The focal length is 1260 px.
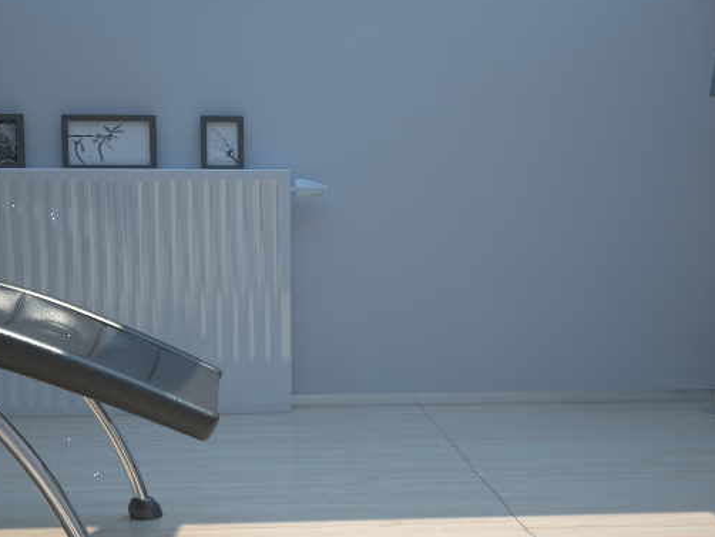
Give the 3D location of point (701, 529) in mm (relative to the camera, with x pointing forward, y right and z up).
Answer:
(2709, 749, -567)

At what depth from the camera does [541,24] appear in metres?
4.30

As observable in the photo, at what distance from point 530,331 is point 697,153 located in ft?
2.75

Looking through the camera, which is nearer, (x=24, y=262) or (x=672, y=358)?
(x=24, y=262)

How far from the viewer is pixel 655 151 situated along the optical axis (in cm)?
437

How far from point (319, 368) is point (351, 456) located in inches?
33.5

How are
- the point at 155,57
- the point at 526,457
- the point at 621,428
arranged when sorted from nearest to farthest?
the point at 526,457 < the point at 621,428 < the point at 155,57

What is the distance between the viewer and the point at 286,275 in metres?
4.14

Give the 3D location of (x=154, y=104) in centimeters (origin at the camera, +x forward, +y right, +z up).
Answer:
(420, -66, 53)

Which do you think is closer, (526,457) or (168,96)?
(526,457)

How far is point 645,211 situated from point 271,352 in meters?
1.38

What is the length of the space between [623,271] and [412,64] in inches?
39.9

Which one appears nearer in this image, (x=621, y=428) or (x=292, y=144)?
(x=621, y=428)

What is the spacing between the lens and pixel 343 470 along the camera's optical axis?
3.29 m

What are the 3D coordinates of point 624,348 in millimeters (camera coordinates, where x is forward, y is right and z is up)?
(4397, 933, -279)

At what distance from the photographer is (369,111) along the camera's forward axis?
4265 millimetres

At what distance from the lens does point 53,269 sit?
13.3 feet

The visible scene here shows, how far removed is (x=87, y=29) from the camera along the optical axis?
416 cm

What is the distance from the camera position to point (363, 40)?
4.25 m

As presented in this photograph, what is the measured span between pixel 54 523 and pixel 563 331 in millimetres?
2156

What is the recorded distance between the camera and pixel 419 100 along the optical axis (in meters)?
4.28

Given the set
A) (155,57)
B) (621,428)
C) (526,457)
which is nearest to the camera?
(526,457)

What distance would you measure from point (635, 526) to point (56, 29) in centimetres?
251
